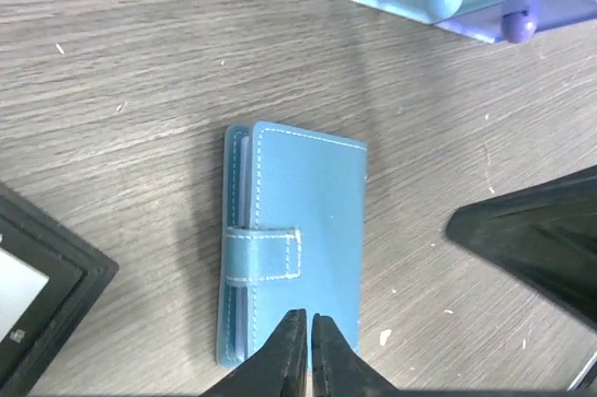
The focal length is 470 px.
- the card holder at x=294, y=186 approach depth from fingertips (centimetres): 6
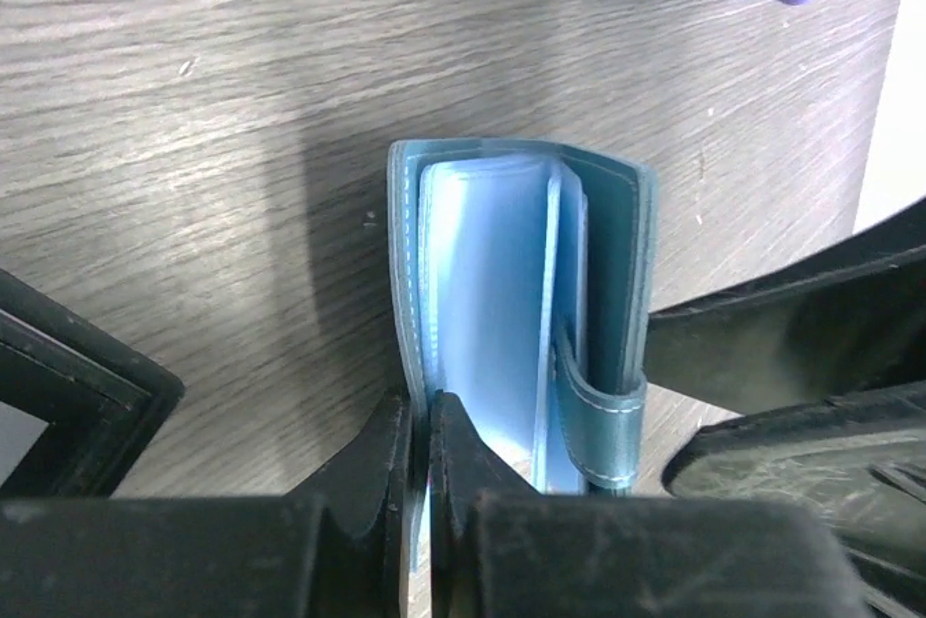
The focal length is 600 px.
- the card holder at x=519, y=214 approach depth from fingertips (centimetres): 3
